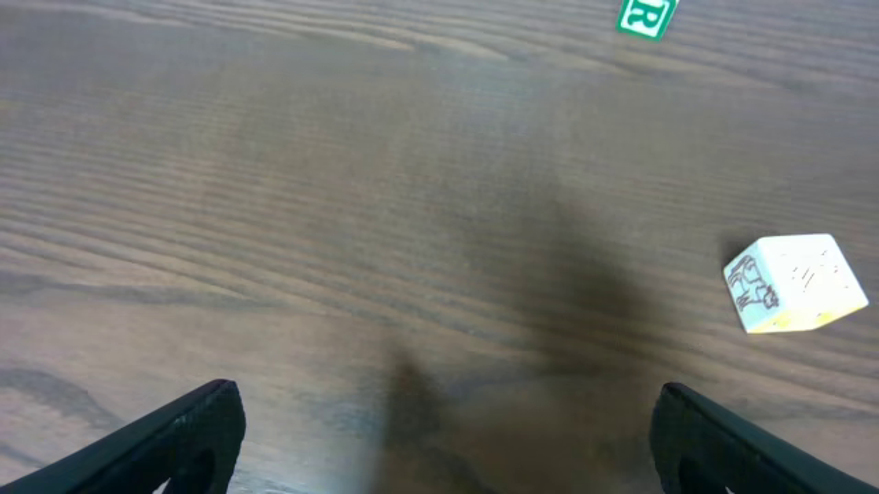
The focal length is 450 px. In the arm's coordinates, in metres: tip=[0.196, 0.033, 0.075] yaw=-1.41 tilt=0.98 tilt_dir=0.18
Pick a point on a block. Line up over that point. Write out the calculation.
Block: pixel (791, 281)
Going straight down, the gripper lands at: (444, 449)
Gap right in the image ~ 0.132 m
Gap up in the image ~ 0.054 m
Image right, in the arm's axes = (cos(yaw), sin(yaw)) = (cos(-1.41), sin(-1.41)) = (0.160, -0.987)
Image up, in the arm's axes = (-sin(yaw), cos(yaw)) = (0.987, 0.160)
Move = gap right * image right + gap up * image up = 0.132 * (0.160, -0.987) + 0.054 * (0.987, 0.160) = (0.074, -0.122) m
Target = tip + move = (0.196, 0.033) + (0.074, -0.122) = (0.270, -0.089) m
Distance to move = sqrt(0.074**2 + (-0.122)**2) = 0.143 m
Lined up before moving (within 0.02 m)? 0.143 >= 0.02, so no
